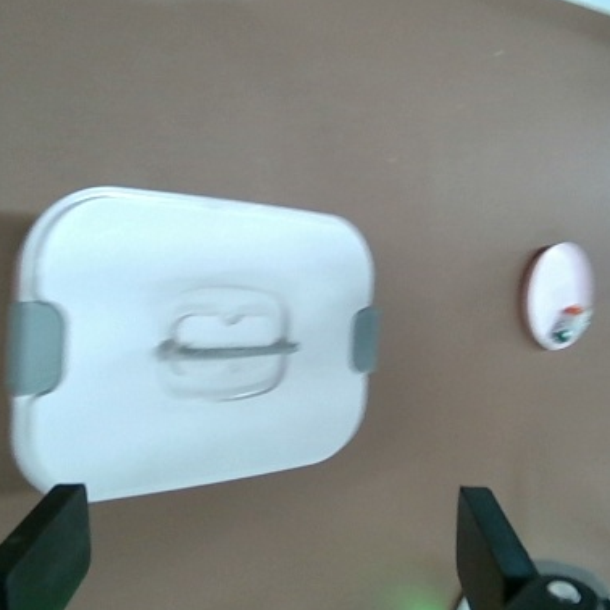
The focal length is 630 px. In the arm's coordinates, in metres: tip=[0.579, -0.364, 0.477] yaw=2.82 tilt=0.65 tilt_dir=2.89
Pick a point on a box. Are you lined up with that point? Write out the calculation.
Box: at (115, 262)
Spot straight below the gripper: (7, 363)
Error right in the image ≈ 0.074 m
Error up in the image ≈ 0.068 m
Image right, in the arm's axes = (cos(yaw), sin(yaw)) = (cos(2.82), sin(2.82)) = (-0.949, 0.316)
Image up, in the arm's axes = (-sin(yaw), cos(yaw)) = (-0.316, -0.949)
Move = error right × image right + error up × image up = 0.074 × (-0.949, 0.316) + 0.068 × (-0.316, -0.949) = (-0.092, -0.041) m
New position = tip + move = (0.579, -0.364) + (-0.092, -0.041) = (0.487, -0.405) m
Length of the move = √((-0.092)² + (-0.041)²) = 0.101 m
Lined up (within 0.02 m)? 0.101 ≥ 0.02, so no
